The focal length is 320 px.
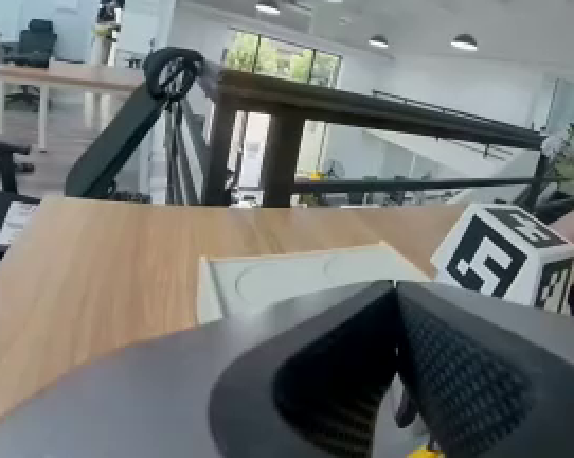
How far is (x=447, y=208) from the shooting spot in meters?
0.85

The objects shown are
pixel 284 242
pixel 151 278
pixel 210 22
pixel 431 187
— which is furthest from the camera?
pixel 210 22

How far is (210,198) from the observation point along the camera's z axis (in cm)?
72.5

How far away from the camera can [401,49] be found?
5.36 m

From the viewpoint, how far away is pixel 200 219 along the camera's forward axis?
61.3 centimetres

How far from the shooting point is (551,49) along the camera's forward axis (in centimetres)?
358.2

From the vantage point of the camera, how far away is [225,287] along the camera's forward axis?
1.125 feet

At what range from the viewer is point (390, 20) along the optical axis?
5185 millimetres

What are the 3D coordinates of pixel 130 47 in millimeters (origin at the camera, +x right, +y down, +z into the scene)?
(-2592, -2547, 4492)

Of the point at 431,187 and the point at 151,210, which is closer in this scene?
the point at 151,210

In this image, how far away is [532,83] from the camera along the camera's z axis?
4193 millimetres

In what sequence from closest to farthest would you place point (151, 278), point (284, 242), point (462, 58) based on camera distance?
point (151, 278) → point (284, 242) → point (462, 58)

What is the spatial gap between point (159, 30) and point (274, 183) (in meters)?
4.56

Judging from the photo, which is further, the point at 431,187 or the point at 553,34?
the point at 553,34

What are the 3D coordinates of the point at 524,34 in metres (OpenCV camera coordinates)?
(4.095, -3.288, 3.855)

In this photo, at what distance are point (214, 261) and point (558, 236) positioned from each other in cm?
32.8

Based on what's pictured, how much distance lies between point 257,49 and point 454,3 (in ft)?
13.44

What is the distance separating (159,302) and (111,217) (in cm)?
22.7

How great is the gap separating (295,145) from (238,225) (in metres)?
0.24

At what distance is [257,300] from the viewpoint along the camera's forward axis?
33.8 centimetres

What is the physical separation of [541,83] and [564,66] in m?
0.59

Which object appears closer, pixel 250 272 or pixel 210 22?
pixel 250 272

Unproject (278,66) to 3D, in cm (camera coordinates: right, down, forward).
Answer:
(-30.9, -313.7, 592.8)
